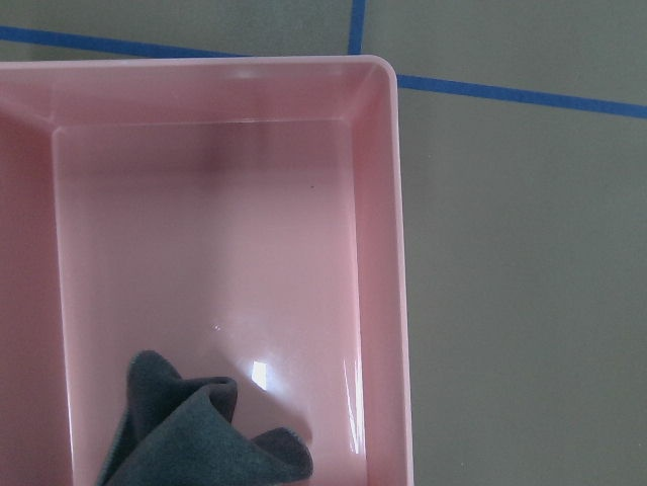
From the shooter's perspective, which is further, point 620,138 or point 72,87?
point 620,138

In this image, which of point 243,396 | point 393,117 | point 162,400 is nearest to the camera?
point 393,117

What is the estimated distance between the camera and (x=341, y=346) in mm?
362

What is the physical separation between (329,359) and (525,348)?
6.32 inches

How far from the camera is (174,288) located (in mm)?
350

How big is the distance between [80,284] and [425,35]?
32.3cm

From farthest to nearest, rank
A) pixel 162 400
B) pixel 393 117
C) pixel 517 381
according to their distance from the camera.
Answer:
pixel 517 381, pixel 162 400, pixel 393 117

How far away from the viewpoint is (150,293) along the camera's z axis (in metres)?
0.35

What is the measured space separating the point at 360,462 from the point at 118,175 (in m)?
0.29

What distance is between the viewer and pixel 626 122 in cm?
38.3

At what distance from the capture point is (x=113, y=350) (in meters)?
0.35

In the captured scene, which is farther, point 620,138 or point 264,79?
point 620,138

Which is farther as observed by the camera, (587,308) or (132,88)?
(587,308)

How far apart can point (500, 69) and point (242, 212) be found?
0.23 meters

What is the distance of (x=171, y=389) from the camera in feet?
1.09

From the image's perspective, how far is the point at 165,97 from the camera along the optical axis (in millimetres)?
301

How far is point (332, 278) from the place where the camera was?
36.1 cm

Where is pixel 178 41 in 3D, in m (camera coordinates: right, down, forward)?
(-0.109, -0.150, 0.349)

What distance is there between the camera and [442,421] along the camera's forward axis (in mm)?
374

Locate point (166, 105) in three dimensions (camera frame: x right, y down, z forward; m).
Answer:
(-0.107, -0.091, 0.315)

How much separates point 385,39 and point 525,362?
0.920 feet

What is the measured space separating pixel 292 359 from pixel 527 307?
193 millimetres

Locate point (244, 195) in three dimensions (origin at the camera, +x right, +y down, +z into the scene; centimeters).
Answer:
(-6.1, -3.4, 35.3)
